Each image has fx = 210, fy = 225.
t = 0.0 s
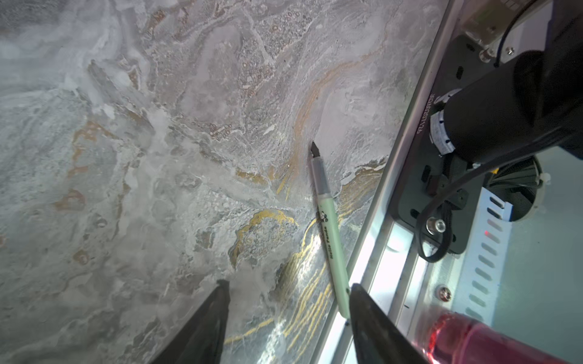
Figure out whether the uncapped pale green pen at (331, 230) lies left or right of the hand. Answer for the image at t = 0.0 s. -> right
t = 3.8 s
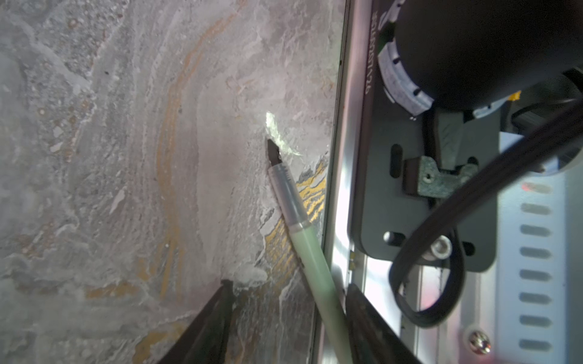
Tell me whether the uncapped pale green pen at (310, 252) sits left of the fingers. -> no
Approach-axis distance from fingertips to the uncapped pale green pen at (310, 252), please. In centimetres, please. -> 1.2 cm
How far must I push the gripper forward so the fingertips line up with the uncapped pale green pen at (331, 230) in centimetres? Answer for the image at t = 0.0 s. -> 5.8 cm
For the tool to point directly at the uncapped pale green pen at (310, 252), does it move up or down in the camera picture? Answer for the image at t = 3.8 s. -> up
